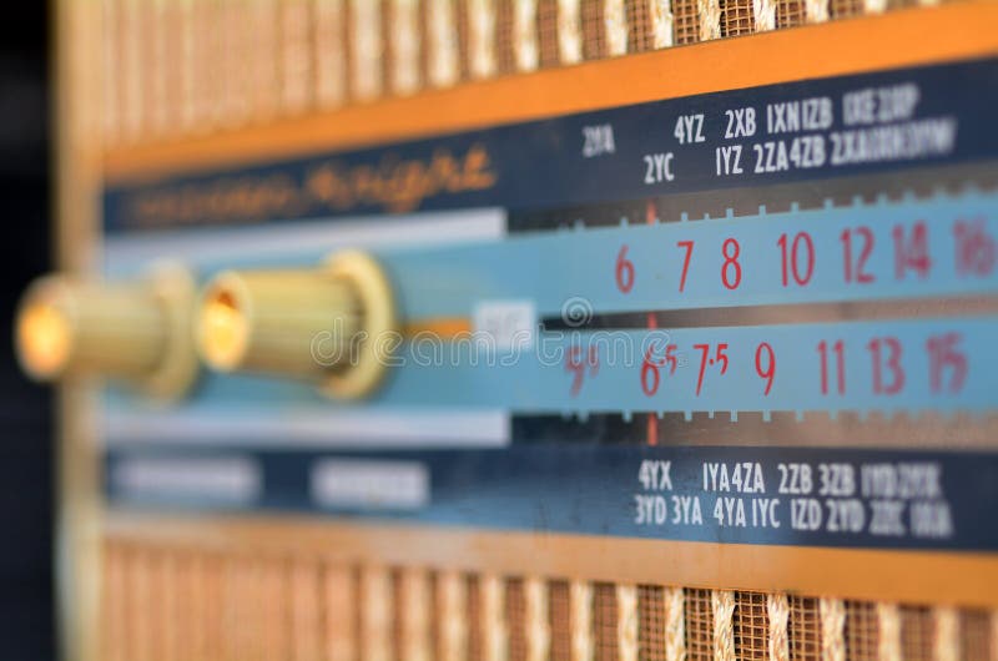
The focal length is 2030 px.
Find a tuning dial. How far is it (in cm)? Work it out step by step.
Position in the image: (302, 323)
Edge pixels: (197, 321), (394, 326)
Size in the image = √((394 - 197)² + (326 - 321)²) = 197 px
Physical size ≈ 3.2 cm
Depth = focal length × physical size / size in the image = 2030 × 3.2 / 197 = 33.0 cm
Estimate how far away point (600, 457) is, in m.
0.307
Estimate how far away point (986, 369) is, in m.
0.273
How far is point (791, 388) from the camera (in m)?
0.290
